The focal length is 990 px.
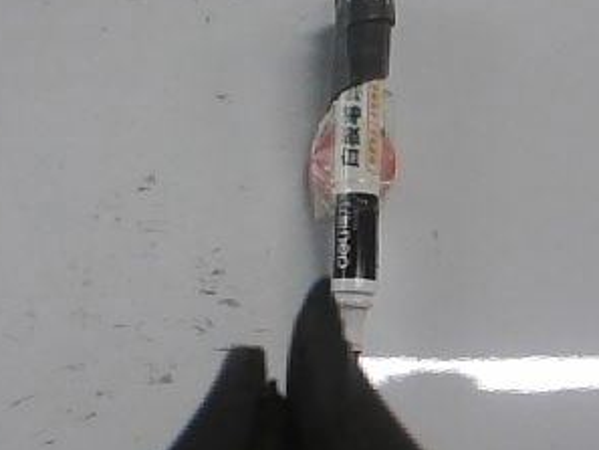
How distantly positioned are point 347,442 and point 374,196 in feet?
0.748

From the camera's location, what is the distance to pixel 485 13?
373 millimetres

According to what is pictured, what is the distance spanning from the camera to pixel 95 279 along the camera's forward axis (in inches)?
13.74

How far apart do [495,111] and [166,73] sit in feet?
0.402

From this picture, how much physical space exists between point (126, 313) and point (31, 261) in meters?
0.039

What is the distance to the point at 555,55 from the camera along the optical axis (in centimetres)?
37.0

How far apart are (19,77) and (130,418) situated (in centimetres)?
13.1

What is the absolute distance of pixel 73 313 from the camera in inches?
13.63

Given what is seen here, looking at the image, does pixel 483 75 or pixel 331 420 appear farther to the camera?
pixel 483 75

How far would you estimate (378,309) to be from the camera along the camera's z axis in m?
0.348

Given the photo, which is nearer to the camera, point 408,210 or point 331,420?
point 331,420

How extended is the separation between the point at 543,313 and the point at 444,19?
11.5 cm

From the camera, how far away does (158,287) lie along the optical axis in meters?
0.349

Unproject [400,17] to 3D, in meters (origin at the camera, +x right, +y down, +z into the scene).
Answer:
(0.038, -0.079, 0.372)

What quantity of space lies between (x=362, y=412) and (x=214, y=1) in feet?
0.964

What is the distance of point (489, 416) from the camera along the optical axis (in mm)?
340

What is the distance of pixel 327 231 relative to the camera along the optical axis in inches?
13.93

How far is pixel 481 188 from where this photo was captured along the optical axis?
0.358m

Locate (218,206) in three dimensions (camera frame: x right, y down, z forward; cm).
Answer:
(-2.9, -0.7, 35.5)

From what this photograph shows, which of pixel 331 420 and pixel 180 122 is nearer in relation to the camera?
pixel 331 420

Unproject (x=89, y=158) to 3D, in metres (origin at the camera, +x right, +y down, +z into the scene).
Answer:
(-0.076, -0.024, 0.358)
